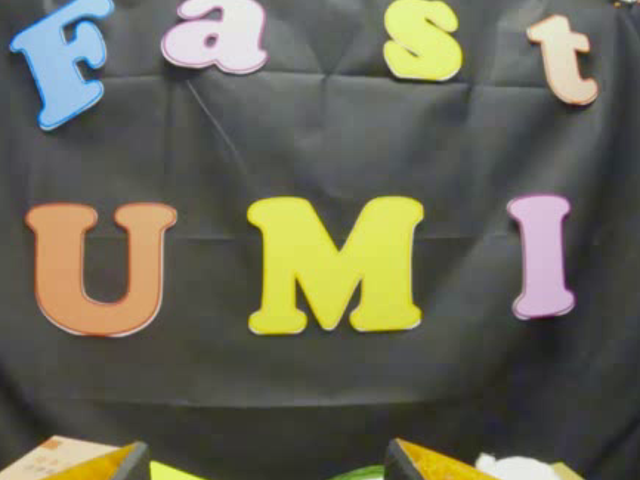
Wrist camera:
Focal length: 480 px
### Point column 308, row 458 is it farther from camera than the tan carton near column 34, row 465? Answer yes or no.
yes

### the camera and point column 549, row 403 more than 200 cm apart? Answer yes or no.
no

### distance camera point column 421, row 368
about 92.2 cm

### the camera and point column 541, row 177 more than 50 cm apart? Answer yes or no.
yes

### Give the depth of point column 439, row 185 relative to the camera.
about 93.6 cm

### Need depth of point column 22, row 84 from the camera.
about 85.8 cm

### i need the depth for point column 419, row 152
about 93.1 cm

